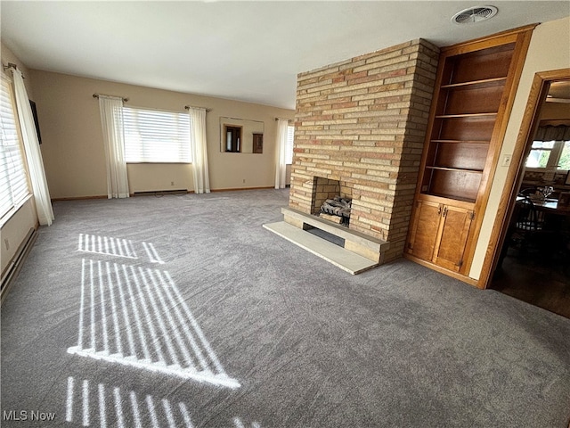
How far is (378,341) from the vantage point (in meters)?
1.87

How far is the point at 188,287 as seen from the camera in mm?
2453

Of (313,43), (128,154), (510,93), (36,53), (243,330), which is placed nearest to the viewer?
(243,330)

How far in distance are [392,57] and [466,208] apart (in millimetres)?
1836

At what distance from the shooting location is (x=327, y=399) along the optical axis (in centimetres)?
142

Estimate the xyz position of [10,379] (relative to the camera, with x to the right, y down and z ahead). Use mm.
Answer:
(-1513, 910, 1425)

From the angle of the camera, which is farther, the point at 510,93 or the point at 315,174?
the point at 315,174

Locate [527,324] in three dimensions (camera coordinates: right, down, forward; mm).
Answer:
(2025, 918, 2158)

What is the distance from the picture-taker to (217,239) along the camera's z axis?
3723 millimetres

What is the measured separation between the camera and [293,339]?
1853mm

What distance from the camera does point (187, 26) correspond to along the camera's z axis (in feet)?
8.80

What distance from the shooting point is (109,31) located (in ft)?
9.51

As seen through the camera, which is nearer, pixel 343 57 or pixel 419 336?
pixel 419 336

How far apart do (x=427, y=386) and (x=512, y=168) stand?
2128 mm

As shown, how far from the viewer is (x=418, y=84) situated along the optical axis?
2754 millimetres

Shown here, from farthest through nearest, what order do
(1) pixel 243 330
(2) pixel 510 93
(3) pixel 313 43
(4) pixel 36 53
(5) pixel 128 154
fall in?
(5) pixel 128 154 > (4) pixel 36 53 > (3) pixel 313 43 > (2) pixel 510 93 > (1) pixel 243 330

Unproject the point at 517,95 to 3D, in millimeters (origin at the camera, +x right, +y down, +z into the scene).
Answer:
(2121, -1079, 2365)

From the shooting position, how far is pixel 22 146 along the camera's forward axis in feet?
12.0

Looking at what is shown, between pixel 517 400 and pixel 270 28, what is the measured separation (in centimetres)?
349

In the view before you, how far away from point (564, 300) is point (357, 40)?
3.34m

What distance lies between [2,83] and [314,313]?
4.49 m

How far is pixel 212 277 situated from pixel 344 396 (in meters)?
1.66

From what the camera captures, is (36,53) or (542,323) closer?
(542,323)
